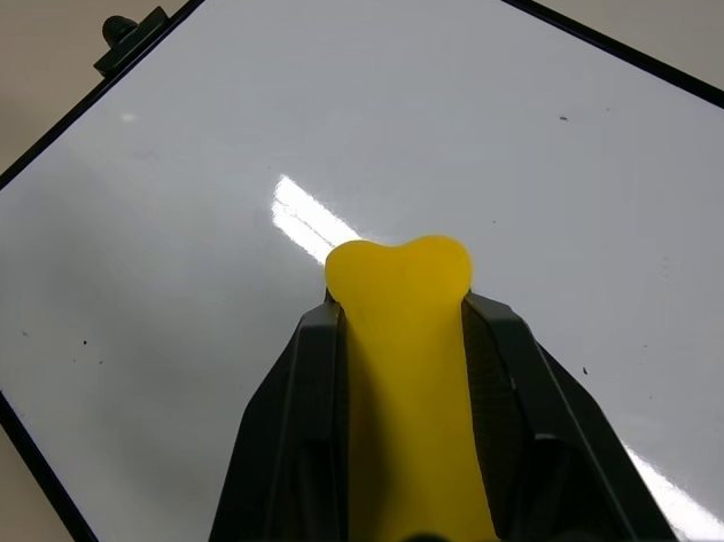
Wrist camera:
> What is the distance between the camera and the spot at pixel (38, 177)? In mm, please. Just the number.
151
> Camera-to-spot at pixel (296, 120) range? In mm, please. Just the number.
146
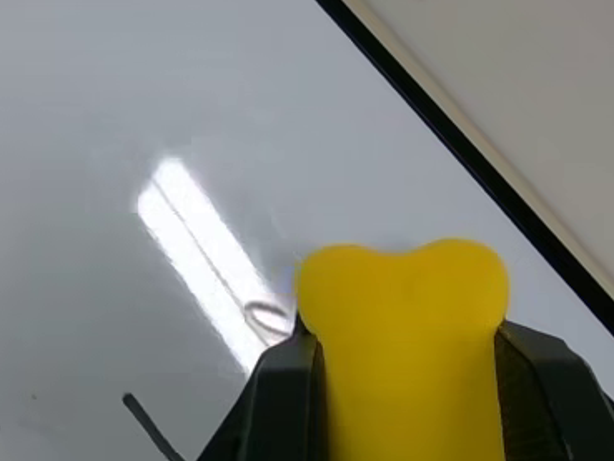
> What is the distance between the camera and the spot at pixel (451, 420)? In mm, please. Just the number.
88
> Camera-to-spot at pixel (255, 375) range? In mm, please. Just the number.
82
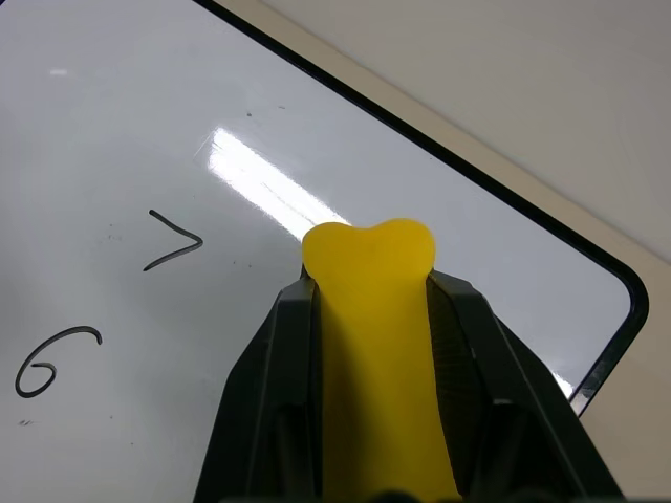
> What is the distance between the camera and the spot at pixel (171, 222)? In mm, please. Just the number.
163
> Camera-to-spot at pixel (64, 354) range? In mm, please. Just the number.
151
